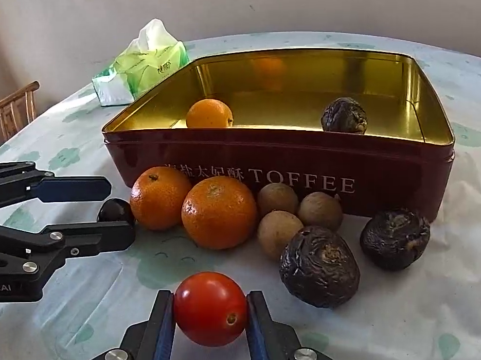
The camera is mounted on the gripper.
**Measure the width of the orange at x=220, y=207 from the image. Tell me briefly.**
It measures about 0.040 metres.

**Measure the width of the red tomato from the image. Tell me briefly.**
It measures about 0.027 metres.

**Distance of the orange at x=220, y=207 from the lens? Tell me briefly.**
Somewhere near 0.148 metres.

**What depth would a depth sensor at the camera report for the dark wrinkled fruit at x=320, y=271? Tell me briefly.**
Maybe 0.112 metres.

